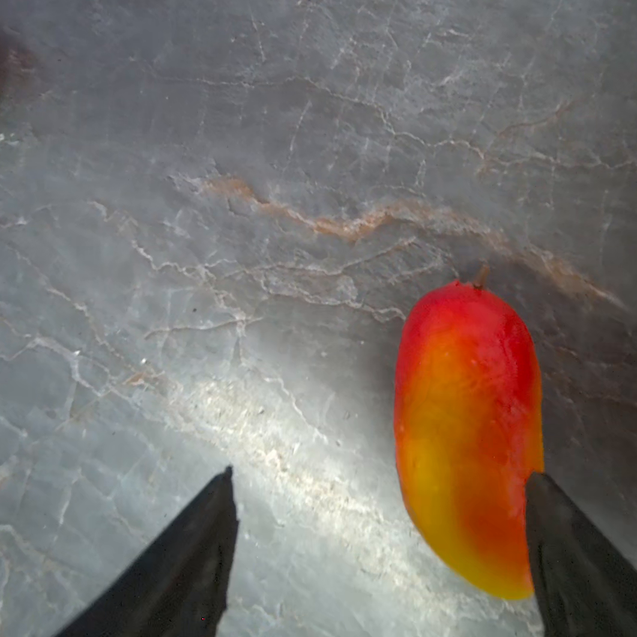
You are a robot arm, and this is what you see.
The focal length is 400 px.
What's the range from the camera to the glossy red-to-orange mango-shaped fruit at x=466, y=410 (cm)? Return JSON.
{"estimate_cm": 11.0}

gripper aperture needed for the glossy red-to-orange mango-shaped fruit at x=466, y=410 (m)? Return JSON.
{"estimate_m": 0.041}

